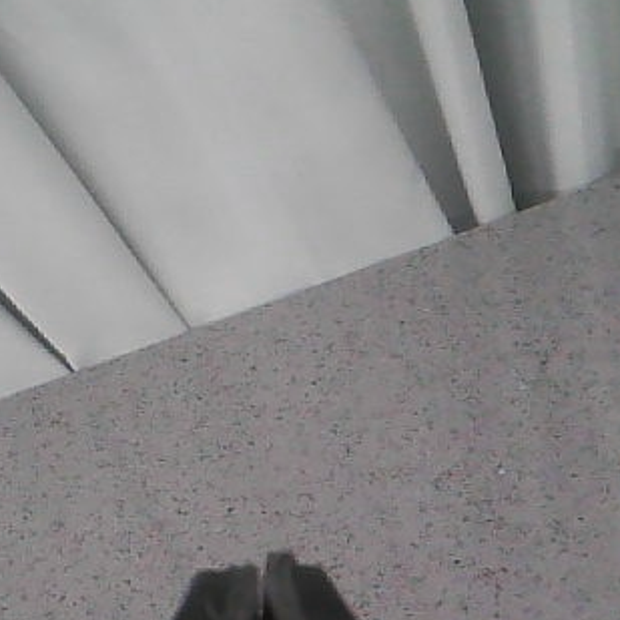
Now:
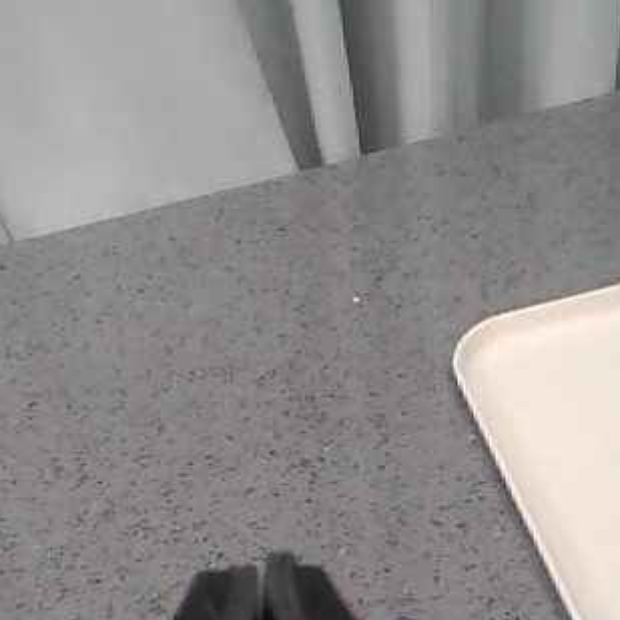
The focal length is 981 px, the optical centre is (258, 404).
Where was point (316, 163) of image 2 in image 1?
[469, 223]
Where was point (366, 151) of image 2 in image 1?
[520, 207]
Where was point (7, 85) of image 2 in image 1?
[174, 203]
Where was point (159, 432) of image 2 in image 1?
[348, 539]
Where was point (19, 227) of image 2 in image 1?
[194, 317]
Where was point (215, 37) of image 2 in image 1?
[365, 135]
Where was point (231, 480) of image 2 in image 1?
[421, 592]
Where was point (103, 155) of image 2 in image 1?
[266, 248]
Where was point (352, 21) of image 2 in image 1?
[498, 87]
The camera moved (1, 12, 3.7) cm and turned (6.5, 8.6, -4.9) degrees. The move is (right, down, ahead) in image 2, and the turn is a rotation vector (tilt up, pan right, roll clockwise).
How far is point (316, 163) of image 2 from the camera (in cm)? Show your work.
Match in image 1: (469, 223)
Lens distortion: small
With the camera's turn undone = (469, 223) rotated by (-6.5, -8.6, 4.9) degrees = (326, 351)
Parallax in y = 351 − 163 = 188 px
Pixels from centre = 351 − 404 = -53 px
Depth = (focal length × move down − pixels from centre × move ahead) ÷ parallax = (981 × 12 − (-53) × 3.7) ÷ 188 = (11772 − (-196.1)) ÷ 188 = 11968.1 ÷ 188 = 63.7 cm
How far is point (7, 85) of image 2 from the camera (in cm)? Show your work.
Match in image 1: (174, 203)
Lens distortion: small
With the camera's turn undone = (174, 203) rotated by (-6.5, -8.6, 4.9) degrees = (38, 301)
Parallax in y = 301 − 85 = 216 px
Pixels from centre = 301 − 404 = -103 px
Depth = (focal length × move down − pixels from centre × move ahead) ÷ parallax = (981 × 12 − (-103) × 3.7) ÷ 216 = (11772 − (-381.1)) ÷ 216 = 12153.1 ÷ 216 = 56.3 cm
